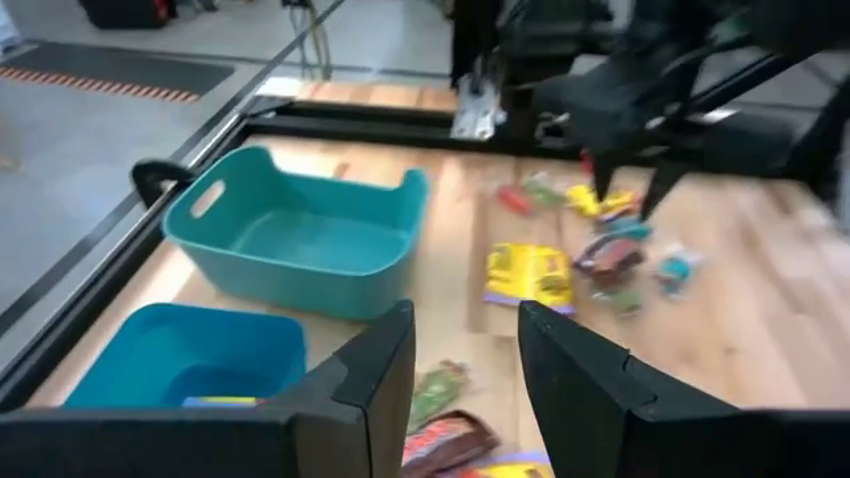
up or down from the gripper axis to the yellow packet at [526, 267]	down
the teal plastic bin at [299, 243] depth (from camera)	0.433 meters
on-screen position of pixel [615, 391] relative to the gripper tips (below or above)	below
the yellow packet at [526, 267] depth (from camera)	0.413 meters
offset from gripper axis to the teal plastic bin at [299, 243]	0.141 meters left, 0.093 meters down
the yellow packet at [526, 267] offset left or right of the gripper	0.083 meters right
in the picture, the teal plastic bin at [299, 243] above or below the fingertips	above
